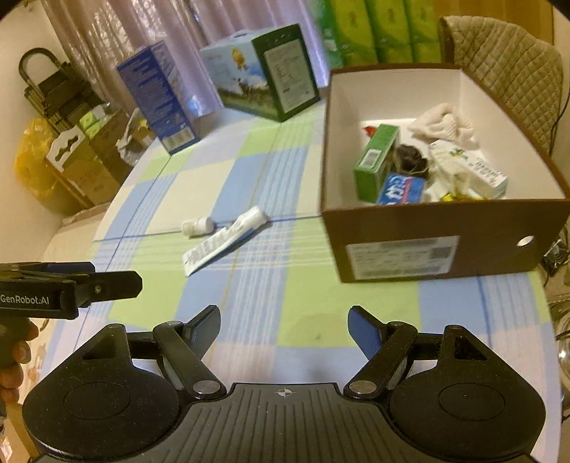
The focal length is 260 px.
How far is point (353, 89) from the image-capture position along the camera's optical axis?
0.408 m

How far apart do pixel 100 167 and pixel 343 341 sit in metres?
1.319

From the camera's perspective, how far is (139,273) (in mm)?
402

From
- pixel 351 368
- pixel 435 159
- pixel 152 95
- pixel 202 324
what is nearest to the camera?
pixel 202 324

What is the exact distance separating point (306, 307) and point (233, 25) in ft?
5.046

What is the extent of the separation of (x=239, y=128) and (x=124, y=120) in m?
1.057

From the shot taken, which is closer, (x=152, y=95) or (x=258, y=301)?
(x=258, y=301)

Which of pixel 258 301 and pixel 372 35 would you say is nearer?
pixel 258 301

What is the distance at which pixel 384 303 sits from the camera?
26.1cm

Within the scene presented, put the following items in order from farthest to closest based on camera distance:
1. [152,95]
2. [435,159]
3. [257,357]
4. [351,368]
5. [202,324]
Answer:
[152,95]
[435,159]
[257,357]
[351,368]
[202,324]

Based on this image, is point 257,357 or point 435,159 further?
point 435,159

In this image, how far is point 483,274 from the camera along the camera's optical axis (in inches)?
9.10

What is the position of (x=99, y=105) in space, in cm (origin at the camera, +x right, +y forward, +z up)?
(-106.4, 110.7, 81.6)

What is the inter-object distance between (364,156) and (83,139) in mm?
1602

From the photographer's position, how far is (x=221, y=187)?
46.5 cm

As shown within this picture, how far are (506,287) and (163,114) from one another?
0.711 meters

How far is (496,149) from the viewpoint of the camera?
278 millimetres

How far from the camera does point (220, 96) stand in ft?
2.205

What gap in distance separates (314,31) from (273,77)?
3.310 feet

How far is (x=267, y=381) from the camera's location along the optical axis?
0.246m

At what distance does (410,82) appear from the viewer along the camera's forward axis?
370mm

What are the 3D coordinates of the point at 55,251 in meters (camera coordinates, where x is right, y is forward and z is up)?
(-1.385, 1.172, -0.030)

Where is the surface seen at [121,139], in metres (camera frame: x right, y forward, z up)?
(-0.867, 1.146, 0.572)
